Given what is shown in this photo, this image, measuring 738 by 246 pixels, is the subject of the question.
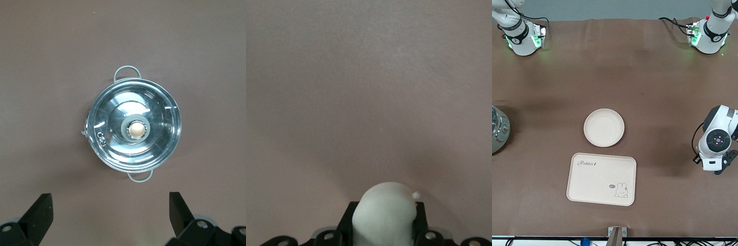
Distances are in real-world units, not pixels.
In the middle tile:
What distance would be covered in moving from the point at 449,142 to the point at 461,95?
0.033 m

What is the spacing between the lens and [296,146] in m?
0.211

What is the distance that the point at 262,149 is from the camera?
223 millimetres

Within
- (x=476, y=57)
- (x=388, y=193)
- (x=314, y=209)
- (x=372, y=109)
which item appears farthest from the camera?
(x=314, y=209)

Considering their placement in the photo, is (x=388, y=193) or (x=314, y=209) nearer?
(x=388, y=193)

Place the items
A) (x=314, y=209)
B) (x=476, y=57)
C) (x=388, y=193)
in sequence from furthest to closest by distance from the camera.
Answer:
(x=314, y=209)
(x=476, y=57)
(x=388, y=193)

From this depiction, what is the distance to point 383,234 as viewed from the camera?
0.122 metres

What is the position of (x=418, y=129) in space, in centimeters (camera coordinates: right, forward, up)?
(3.5, 17.4, -0.5)

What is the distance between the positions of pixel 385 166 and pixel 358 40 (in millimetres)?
94

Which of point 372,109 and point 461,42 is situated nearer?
point 461,42

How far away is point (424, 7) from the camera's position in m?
0.170

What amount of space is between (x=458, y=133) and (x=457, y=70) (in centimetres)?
4.2

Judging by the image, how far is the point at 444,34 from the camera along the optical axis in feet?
0.543

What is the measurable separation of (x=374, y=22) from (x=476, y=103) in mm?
92

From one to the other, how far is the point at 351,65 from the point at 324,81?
0.025m

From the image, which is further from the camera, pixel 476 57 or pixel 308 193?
pixel 308 193

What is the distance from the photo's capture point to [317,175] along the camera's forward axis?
0.205 metres

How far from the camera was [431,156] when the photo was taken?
171 mm

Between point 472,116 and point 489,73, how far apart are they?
3.0 centimetres

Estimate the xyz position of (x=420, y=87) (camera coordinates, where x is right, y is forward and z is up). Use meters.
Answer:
(0.036, 0.172, 0.025)

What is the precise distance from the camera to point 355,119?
0.191 meters

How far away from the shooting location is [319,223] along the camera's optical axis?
0.205 m

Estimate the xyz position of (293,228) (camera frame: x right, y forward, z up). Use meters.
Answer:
(-0.062, 0.215, -0.087)
